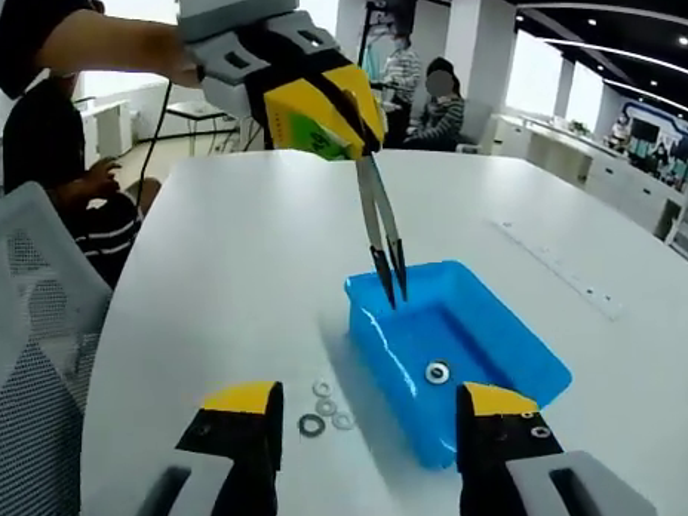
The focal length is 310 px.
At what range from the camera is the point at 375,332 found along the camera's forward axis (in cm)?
21.9

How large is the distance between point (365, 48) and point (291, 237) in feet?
5.919

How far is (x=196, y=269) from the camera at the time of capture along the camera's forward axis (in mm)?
337

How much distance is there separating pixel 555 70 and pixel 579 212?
19.181 ft

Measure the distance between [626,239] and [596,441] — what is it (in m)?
0.613

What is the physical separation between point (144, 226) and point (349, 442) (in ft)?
1.360

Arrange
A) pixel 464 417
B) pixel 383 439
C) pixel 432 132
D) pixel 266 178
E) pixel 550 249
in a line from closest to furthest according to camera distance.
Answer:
1. pixel 464 417
2. pixel 383 439
3. pixel 550 249
4. pixel 266 178
5. pixel 432 132

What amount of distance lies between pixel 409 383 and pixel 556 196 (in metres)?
0.788

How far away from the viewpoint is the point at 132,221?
2.438 feet

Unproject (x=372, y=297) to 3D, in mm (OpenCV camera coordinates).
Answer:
(25, 35, 276)

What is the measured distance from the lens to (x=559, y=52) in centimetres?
387.0

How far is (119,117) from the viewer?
9.292ft

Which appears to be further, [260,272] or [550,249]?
[550,249]

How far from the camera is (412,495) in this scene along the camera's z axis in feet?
0.507

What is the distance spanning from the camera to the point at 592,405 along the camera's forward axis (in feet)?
0.645

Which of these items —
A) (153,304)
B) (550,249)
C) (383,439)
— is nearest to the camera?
(383,439)

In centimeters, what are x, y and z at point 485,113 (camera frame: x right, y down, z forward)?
(109.2, -113.3, 208.4)

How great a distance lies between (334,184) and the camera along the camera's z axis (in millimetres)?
593

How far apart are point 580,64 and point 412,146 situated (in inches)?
205.78

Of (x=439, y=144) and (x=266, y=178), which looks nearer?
(x=266, y=178)

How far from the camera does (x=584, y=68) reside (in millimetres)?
3877

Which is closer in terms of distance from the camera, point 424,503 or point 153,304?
point 424,503

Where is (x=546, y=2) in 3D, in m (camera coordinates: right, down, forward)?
(2.582, -3.383, 2.408)
